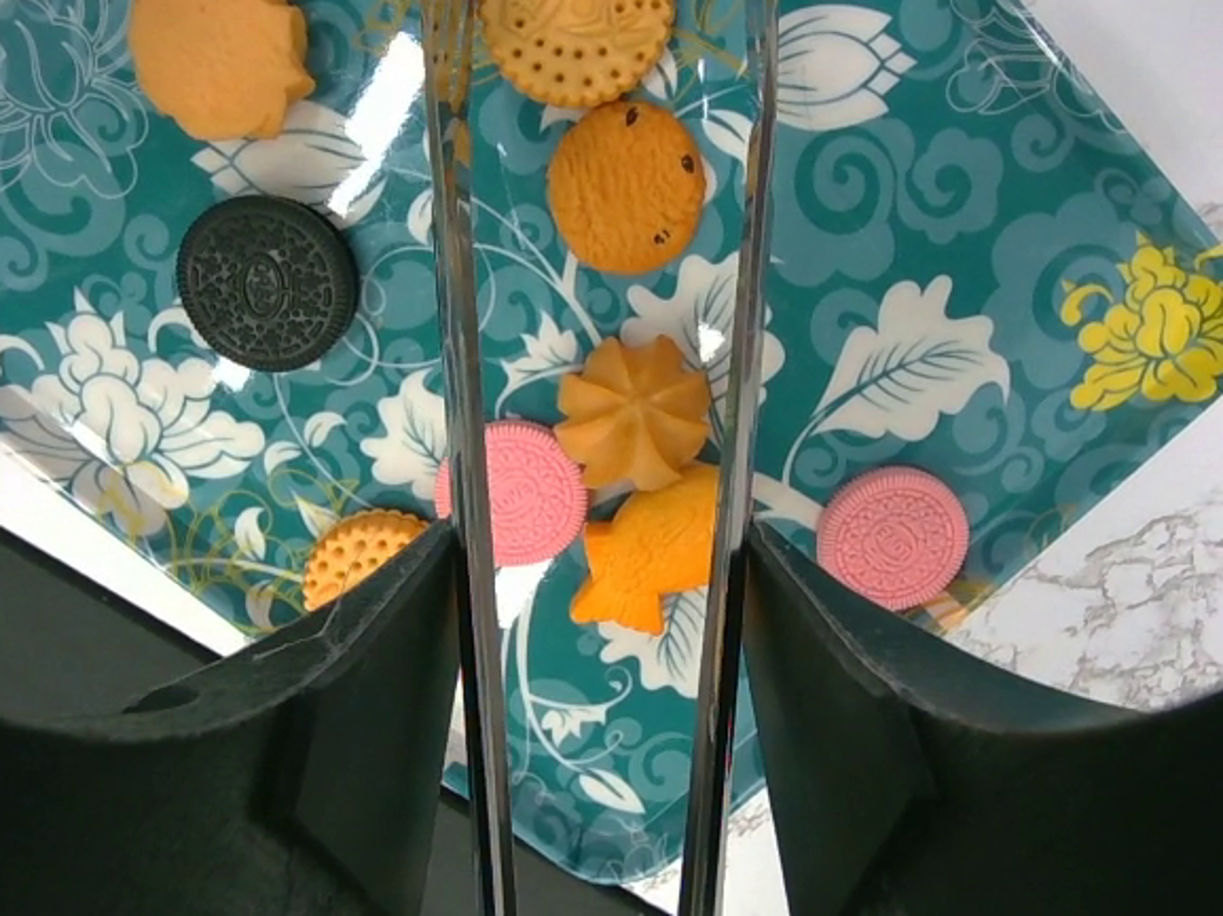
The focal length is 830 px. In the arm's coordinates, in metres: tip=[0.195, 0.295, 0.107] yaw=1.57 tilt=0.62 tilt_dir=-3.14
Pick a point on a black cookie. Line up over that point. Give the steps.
Black cookie: at (267, 284)
Where the gripper would land: (601, 438)
Offset right in the image: about -0.086 m
Offset up in the image: about 0.040 m
Image right, in the arm's axes = (cos(yaw), sin(yaw)) = (cos(1.57), sin(1.57)) = (0.001, 1.000)
Image up, in the arm's axes = (-sin(yaw), cos(yaw)) = (-1.000, 0.001)
Move = offset right * image right + offset up * image up = -0.086 * (0.001, 1.000) + 0.040 * (-1.000, 0.001) = (-0.040, -0.086) m
New position = tip + move = (0.195, 0.295) + (-0.040, -0.086) = (0.155, 0.209) m
Length of the move = sqrt((-0.040)^2 + (-0.086)^2) = 0.095 m
Lined up before the move (within 0.02 m)? 0.095 >= 0.02, so no
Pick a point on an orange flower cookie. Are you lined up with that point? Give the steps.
Orange flower cookie: at (635, 411)
Where the gripper would land: (601, 438)
Offset right in the image: about 0.009 m
Offset up in the image: about 0.007 m
Image right, in the arm's axes = (cos(yaw), sin(yaw)) = (cos(1.57), sin(1.57)) = (0.001, 1.000)
Image up, in the arm's axes = (-sin(yaw), cos(yaw)) = (-1.000, 0.001)
Move = offset right * image right + offset up * image up = 0.009 * (0.001, 1.000) + 0.007 * (-1.000, 0.001) = (-0.007, 0.009) m
New position = tip + move = (0.195, 0.295) + (-0.007, 0.009) = (0.188, 0.304) m
Length of the move = sqrt((-0.007)^2 + 0.009^2) = 0.011 m
Lined up (within 0.02 m)? 0.011 < 0.02, so yes
